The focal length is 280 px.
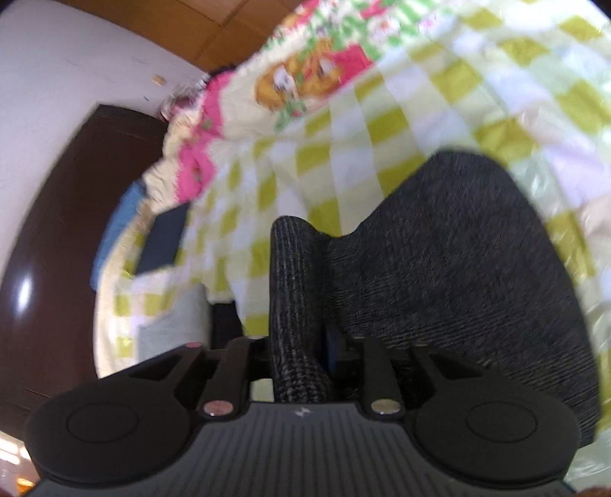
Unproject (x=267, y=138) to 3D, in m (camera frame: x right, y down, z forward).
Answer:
(-0.069, -0.225, 0.497)

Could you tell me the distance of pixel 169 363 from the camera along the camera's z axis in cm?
7.6

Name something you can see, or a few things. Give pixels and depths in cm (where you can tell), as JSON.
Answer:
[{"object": "checked bedspread", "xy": [382, 126], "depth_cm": 28.5}, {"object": "flat dark slab", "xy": [164, 237], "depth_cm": 69.4}, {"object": "dark headboard", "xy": [57, 229]}, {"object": "pants", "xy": [294, 291]}]

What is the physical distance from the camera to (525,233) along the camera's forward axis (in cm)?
13.8

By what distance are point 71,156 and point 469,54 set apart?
1389 mm

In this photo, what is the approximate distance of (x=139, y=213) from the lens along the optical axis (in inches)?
30.15

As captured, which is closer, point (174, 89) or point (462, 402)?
point (462, 402)

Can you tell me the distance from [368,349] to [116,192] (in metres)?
1.230

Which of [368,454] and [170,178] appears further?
[170,178]

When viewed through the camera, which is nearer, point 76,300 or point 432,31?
point 432,31

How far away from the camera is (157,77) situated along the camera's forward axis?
1451 mm

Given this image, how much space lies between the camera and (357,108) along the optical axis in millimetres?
333

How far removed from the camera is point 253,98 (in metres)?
0.619

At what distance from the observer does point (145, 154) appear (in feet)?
3.655

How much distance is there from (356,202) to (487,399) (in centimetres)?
23.0

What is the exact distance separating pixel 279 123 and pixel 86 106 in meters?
1.380

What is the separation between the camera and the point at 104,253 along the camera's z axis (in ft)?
2.367

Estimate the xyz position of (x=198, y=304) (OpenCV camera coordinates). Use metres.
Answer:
(-0.155, 0.067, 0.396)
